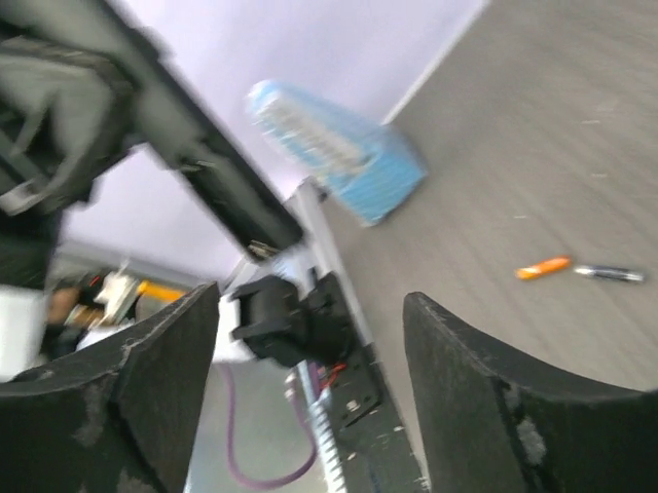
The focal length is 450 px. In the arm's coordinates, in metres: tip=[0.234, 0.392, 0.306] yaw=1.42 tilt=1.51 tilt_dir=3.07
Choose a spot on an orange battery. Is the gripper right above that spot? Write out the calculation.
Orange battery: at (550, 266)
Where the gripper would land: (631, 422)
Gap right in the picture ≈ -0.014 m
Gap up in the picture ≈ 0.126 m
Picture right, in the arm's axes = (cos(yaw), sin(yaw)) = (cos(1.42), sin(1.42)) = (0.150, 0.989)
Picture up, in the arm's axes = (-sin(yaw), cos(yaw)) = (-0.989, 0.150)
Move = gap right * picture right + gap up * picture up = -0.014 * (0.150, 0.989) + 0.126 * (-0.989, 0.150) = (-0.127, 0.005) m
New position = tip + move = (0.234, 0.392) + (-0.127, 0.005) = (0.107, 0.397) m
Distance to move = sqrt((-0.127)^2 + 0.005^2) = 0.127 m
Lined up (within 0.02 m)? 0.127 >= 0.02, so no
